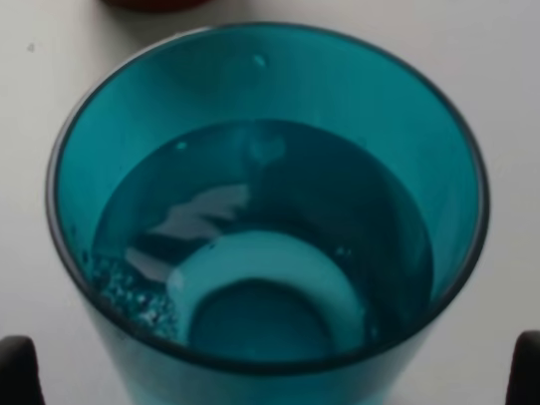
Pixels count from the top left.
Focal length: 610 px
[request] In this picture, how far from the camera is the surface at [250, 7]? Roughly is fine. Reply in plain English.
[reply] Roughly 275 millimeters from the viewpoint.
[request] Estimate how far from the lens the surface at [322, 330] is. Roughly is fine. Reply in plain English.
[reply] 164 millimeters or so.
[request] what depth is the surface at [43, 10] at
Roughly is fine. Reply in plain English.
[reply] I'd estimate 268 millimeters.
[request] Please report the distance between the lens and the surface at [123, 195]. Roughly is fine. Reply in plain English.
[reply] That's 125 millimeters.
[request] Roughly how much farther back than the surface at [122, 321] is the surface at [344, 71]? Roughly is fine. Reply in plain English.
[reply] It's 39 millimeters farther away.
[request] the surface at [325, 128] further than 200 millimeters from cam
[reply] No
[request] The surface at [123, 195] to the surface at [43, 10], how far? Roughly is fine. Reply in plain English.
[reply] Just about 180 millimeters.
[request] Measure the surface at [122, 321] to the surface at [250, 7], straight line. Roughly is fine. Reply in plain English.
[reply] Around 219 millimeters, point to point.
